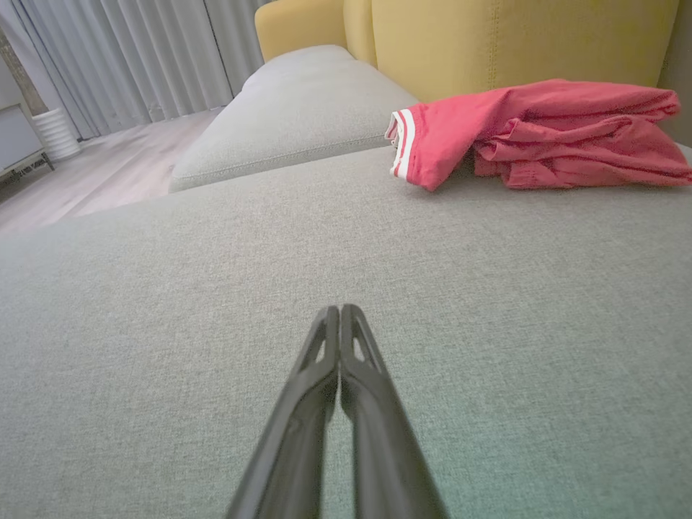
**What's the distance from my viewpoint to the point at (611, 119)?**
roughly 26.5 centimetres

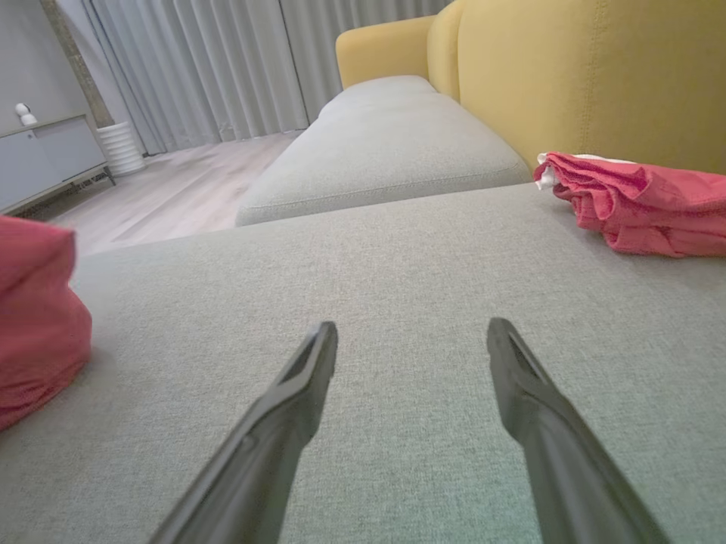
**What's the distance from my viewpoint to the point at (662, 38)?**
roughly 45.5 centimetres

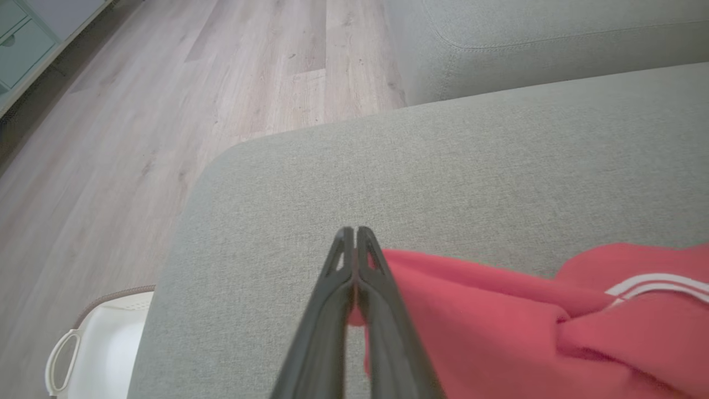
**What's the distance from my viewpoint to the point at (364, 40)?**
roughly 115.9 centimetres

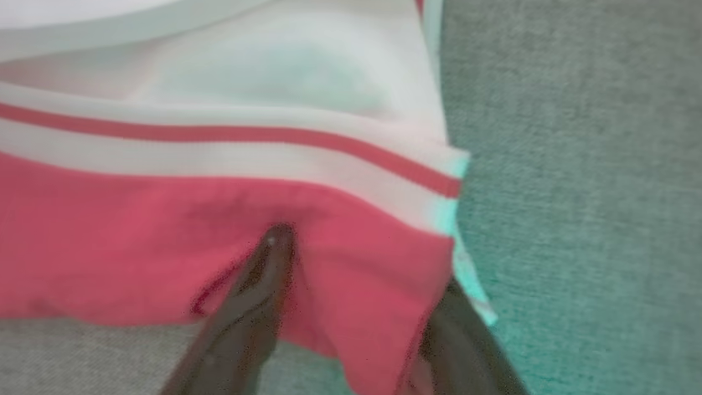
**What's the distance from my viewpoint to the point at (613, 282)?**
roughly 9.9 centimetres

